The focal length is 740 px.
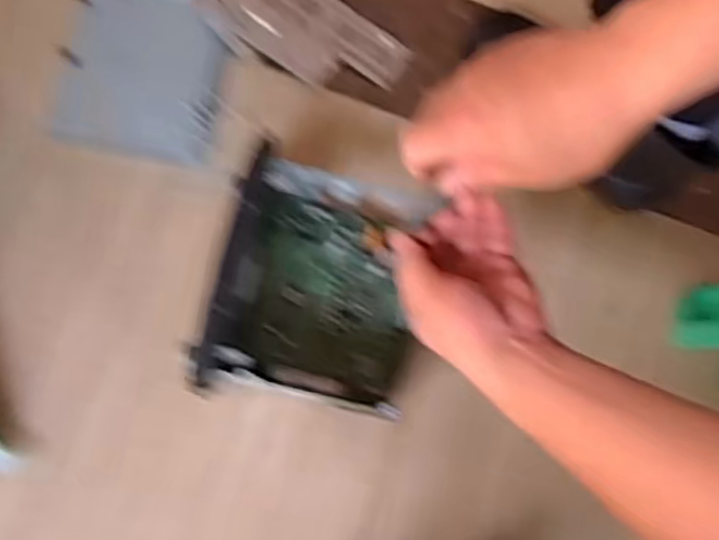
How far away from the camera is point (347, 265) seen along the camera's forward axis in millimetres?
687

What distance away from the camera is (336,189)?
63.1 centimetres

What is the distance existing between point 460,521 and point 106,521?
32.0 centimetres

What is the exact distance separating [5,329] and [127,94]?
25.3 cm

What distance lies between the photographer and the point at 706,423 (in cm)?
39.3

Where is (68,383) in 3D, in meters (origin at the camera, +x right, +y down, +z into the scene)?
(-0.269, 0.104, 0.685)

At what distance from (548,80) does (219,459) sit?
1.605 feet

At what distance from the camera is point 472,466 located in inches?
26.58

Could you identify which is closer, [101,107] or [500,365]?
[500,365]

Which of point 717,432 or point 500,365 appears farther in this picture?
point 500,365

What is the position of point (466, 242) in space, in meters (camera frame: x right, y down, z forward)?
(0.074, -0.019, 0.515)

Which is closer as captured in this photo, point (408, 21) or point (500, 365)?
point (500, 365)

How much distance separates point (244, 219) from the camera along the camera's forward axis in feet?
1.978

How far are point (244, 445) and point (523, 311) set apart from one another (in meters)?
0.336

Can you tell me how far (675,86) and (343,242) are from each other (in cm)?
39.4

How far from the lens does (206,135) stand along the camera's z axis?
0.724 meters

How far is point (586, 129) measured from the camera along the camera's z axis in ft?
1.145

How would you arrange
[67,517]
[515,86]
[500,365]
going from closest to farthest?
[515,86] → [500,365] → [67,517]

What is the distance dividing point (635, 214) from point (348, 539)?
42.0cm

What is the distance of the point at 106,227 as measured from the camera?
0.722 m

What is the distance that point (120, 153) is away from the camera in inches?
28.44

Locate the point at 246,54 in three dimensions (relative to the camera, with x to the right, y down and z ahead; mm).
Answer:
(-113, -216, 737)

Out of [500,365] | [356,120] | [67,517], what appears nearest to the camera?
[500,365]
